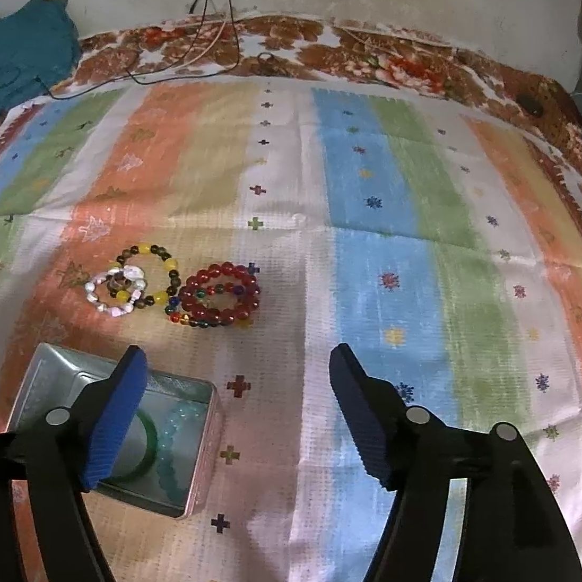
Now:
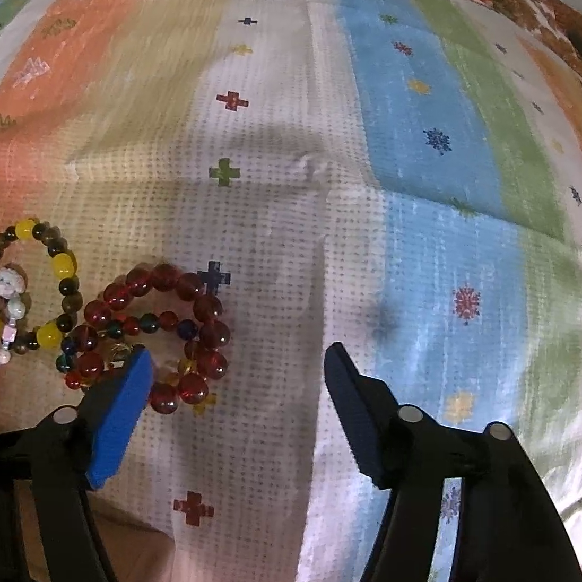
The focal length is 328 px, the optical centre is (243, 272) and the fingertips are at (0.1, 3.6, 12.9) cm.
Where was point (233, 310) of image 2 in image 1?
[261, 283]
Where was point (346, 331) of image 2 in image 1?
[318, 291]
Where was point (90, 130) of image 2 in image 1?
[179, 203]
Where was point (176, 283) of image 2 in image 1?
[232, 270]
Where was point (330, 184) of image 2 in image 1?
[307, 227]
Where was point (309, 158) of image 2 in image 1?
[296, 215]
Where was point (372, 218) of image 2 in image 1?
[328, 240]
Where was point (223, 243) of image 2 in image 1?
[255, 254]
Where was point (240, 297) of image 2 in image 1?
[264, 278]
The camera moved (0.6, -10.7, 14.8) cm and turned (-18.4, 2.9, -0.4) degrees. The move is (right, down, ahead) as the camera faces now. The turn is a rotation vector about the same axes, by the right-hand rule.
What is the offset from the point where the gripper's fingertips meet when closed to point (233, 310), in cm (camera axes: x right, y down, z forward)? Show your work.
Match in image 1: (261, 283)
Lens distortion: small
With the camera's turn undone = (261, 283) rotated by (18.4, -2.9, 0.4) degrees = (245, 175)
Shift in y = 175 - 310 = -135 px
Pixels from centre = 175 - 272 = -97 px
Depth = (focal length * move down - pixels from centre * move ahead) / shift = (328 * (-10.7) - (-97) * 14.8) / (-135) = (-3509.6 - (-1435.6)) / (-135) = -2074 / (-135) = 15.4 cm
Right of the camera = (x - centre x) * depth / focal length = (233 - 243) * 15.4 / 328 = -0.5 cm
Down from the camera = (y - centre y) * depth / focal length = (310 - 272) * 15.4 / 328 = 1.8 cm
Offset = (right, down, depth) - fingertips = (-0.5, 1.8, 15.4) - (0.1, 3.6, 12.9) = (-0.6, -1.8, 2.5) cm
Between the fingers? no
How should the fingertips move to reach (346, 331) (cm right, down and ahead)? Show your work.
Match in image 1: (318, 291)
Lens distortion: small
With the camera's turn undone = (318, 291) rotated by (18.4, -2.9, 0.4) degrees = (303, 184)
Shift in y = 184 - 331 = -147 px
Pixels from centre = 184 - 272 = -88 px
Depth = (focal length * move down - pixels from centre * move ahead) / shift = (328 * (-10.7) - (-88) * 14.8) / (-147) = (-3509.6 - (-1302.4)) / (-147) = -2207.2 / (-147) = 15.0 cm
Right of the camera: about 5.0 cm
Down from the camera: about 2.9 cm
Offset = (right, down, depth) - fingertips = (5.0, 2.9, 15.0) - (0.1, 3.6, 12.9) = (4.9, -0.7, 2.1) cm
Between the fingers? no
